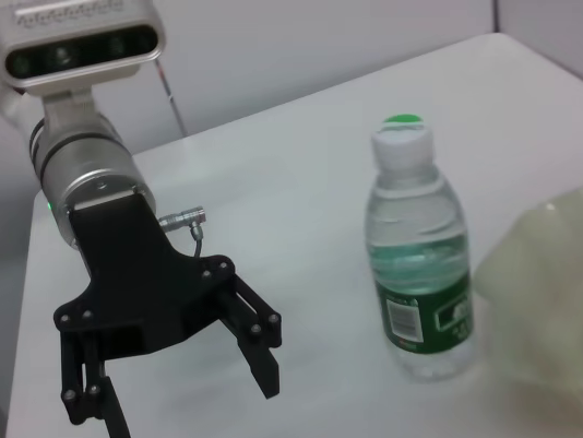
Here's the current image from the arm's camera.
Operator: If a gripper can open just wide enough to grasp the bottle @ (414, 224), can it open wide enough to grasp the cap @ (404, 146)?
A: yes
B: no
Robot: A
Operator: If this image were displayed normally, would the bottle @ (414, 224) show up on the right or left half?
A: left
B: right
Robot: B
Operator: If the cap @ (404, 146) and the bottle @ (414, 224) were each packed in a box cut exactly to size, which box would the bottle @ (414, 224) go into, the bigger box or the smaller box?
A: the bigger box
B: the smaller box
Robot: A
